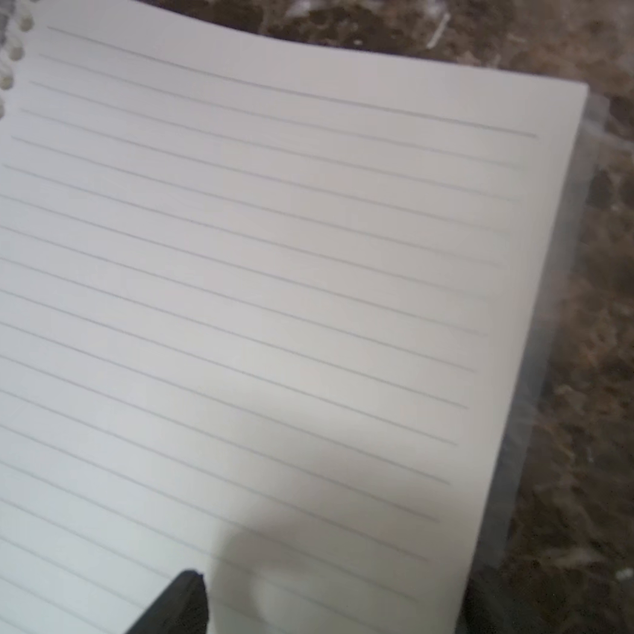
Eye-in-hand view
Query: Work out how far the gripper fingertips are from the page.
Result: approx. 2.4in
